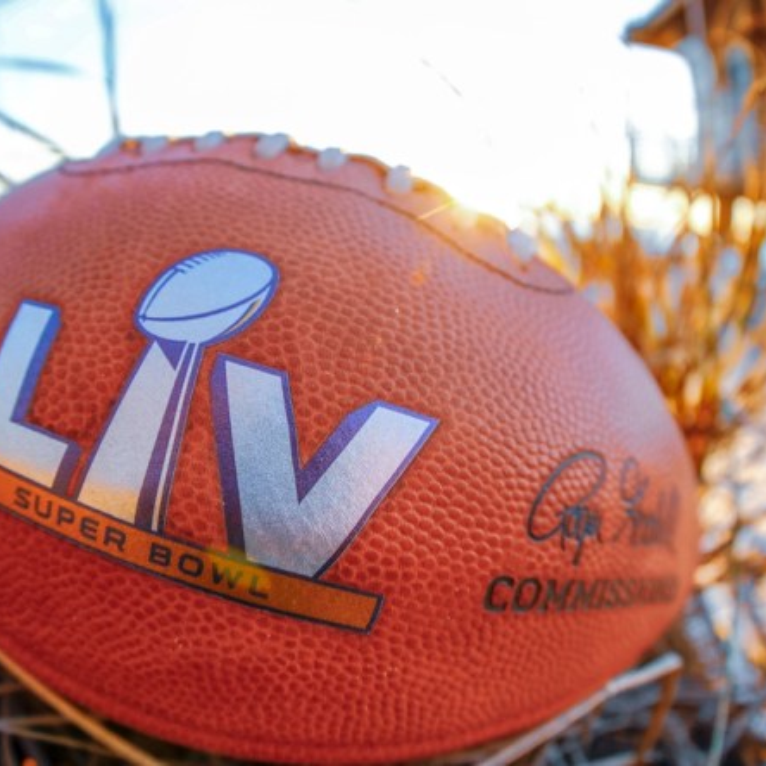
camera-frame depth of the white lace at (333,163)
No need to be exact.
0.30 m
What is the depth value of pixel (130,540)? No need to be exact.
0.24 m
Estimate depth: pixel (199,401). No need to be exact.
0.24 m
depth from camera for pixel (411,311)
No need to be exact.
0.26 m
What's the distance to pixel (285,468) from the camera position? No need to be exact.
0.23 m
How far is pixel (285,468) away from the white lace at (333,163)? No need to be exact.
0.11 m
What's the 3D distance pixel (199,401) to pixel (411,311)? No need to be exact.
0.07 m
